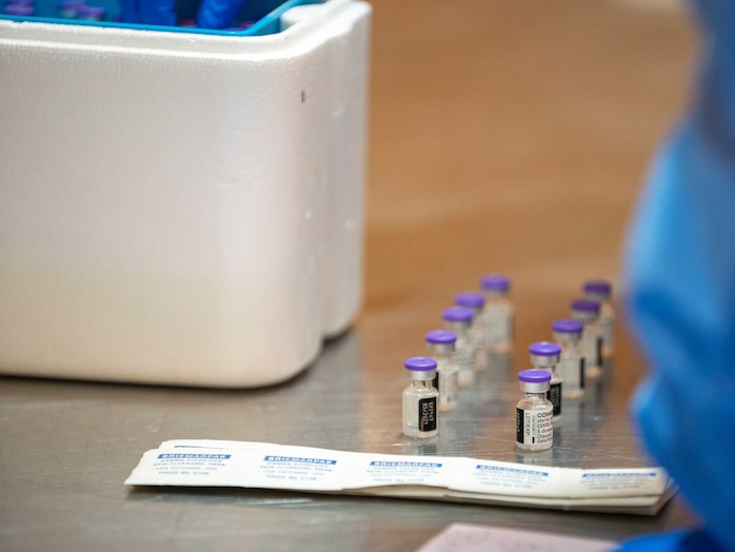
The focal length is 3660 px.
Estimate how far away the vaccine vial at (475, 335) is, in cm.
179.8
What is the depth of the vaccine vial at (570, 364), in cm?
174.7
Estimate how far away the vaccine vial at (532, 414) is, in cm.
166.2
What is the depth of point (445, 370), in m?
1.720
